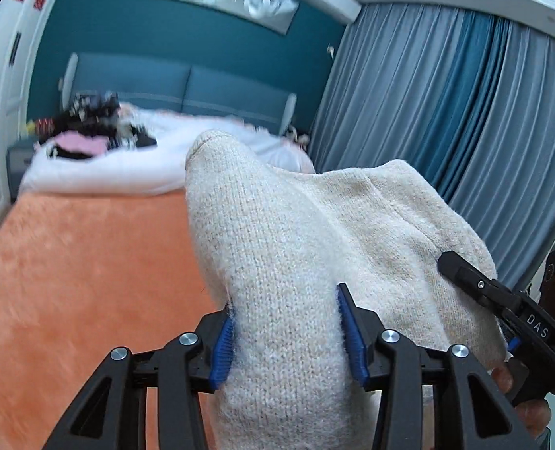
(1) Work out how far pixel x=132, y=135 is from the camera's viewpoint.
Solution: 1051 millimeters
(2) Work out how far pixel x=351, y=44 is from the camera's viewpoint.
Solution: 1915 millimeters
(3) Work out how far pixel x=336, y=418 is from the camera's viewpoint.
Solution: 74 millimeters
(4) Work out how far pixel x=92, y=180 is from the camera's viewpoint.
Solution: 762 millimeters
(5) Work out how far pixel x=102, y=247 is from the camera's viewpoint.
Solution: 611 millimeters
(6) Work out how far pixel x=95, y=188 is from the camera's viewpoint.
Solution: 783 millimeters
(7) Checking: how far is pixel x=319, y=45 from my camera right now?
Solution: 1978 millimeters
